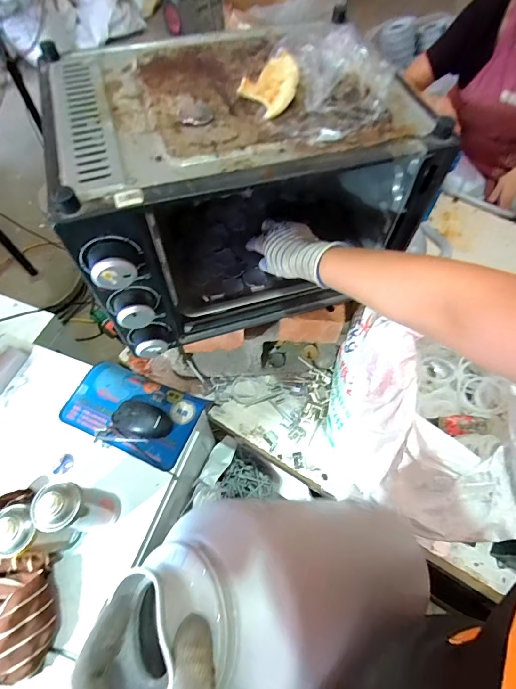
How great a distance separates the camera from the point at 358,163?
15.46 inches

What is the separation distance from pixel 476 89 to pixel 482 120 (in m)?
0.108

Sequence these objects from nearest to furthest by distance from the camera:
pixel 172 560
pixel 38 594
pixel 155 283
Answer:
pixel 172 560 < pixel 155 283 < pixel 38 594

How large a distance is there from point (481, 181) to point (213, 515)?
143.5cm

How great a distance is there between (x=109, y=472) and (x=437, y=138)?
2.449ft

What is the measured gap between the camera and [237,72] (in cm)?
45.6

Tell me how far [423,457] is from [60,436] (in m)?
0.683

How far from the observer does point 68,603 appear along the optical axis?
0.604m

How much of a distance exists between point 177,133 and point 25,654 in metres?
0.741

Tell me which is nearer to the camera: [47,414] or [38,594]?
[38,594]

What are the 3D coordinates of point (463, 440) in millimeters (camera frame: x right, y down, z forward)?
(356, 166, 625)

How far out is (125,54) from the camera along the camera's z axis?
465 mm

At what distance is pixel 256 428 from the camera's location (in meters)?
0.812

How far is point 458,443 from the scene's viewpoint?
608 millimetres

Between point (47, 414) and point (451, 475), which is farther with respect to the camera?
point (47, 414)

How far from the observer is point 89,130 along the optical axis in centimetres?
38.7

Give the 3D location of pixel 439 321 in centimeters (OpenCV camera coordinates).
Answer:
(16.9, -2.2, 33.8)

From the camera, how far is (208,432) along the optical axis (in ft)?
3.302

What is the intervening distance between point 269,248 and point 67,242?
0.917ft

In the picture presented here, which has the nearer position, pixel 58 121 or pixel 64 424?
pixel 58 121

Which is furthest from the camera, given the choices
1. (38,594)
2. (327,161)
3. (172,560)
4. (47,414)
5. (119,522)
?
(47,414)

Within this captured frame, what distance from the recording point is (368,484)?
24.31 inches

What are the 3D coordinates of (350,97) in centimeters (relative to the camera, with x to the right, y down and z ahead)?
(11.3, -29.8, 43.8)
